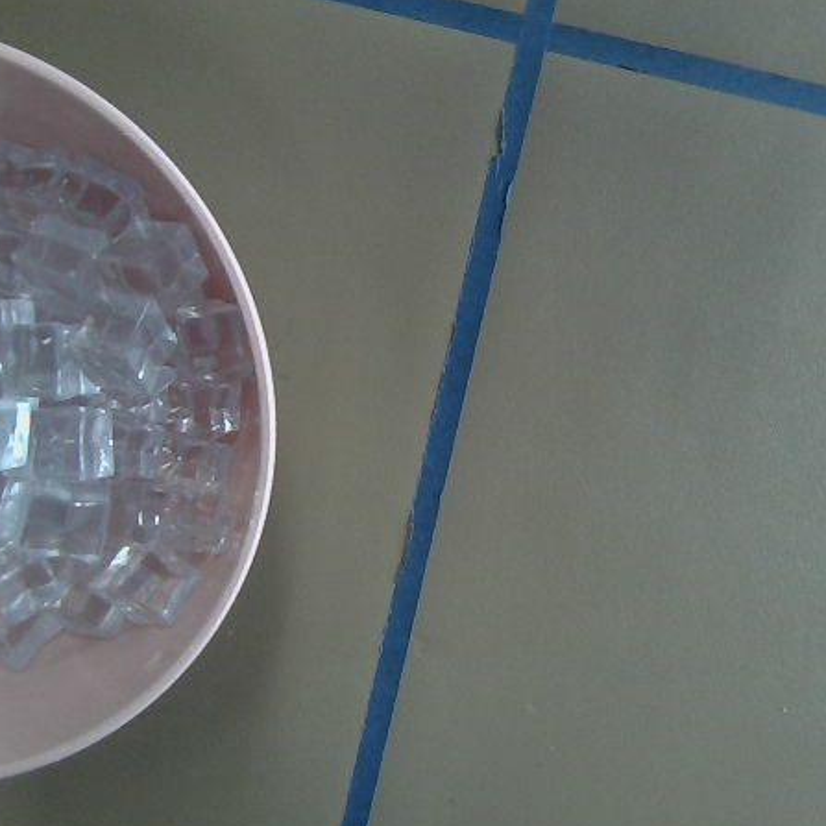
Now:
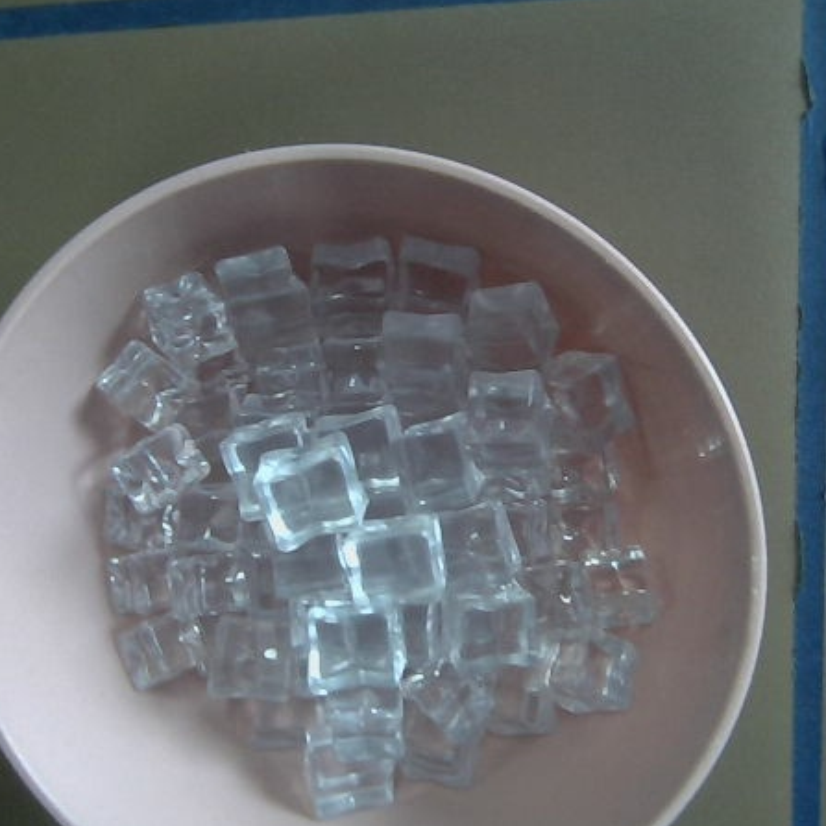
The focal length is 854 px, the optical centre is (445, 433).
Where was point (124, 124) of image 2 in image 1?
out of view
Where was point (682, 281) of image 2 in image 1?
[359, 274]
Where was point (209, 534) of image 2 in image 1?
out of view
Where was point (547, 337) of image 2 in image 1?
[189, 277]
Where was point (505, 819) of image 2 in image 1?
[36, 702]
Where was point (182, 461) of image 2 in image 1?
out of view
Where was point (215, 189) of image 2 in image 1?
out of view
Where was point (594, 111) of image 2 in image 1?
[315, 101]
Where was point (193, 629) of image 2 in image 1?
out of view
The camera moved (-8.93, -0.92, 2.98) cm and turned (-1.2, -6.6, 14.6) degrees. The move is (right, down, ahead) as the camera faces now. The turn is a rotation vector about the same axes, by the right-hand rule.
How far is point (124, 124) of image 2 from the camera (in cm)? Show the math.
In image 1: out of view, so can't triangulate
Estimated depth: about 29.2 cm
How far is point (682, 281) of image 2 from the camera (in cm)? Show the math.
In image 1: (359, 274)
Lens distortion: small
Corrected for the turn = (359, 274) rotated by (1.2, 6.6, -14.6) degrees = (417, 271)
Shift in x = 417 - 682 = -265 px
Pixels from centre = 417 - 445 = -28 px
Depth = (focal length * move right - pixels from centre * move ahead) / shift = (854 * (-8.93) - (-28) * 2.98) / (-265) = (-7626.22 - (-83.44)) / (-265) = -7542.78 / (-265) = 28.5 cm
